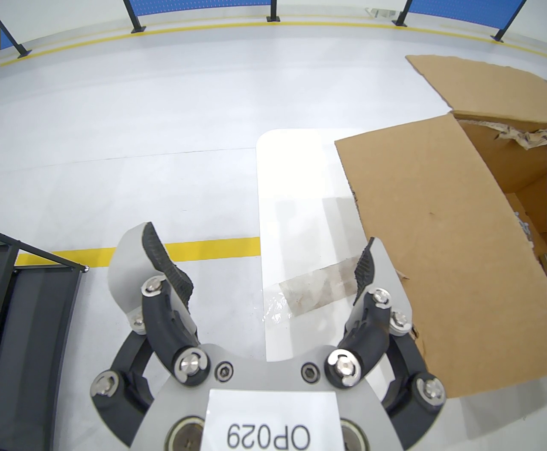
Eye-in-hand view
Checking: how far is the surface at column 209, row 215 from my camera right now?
104.9 centimeters
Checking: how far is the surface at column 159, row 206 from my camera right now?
107.5 centimeters
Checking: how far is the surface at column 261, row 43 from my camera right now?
178.1 centimeters
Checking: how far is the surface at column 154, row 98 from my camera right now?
144.6 centimeters
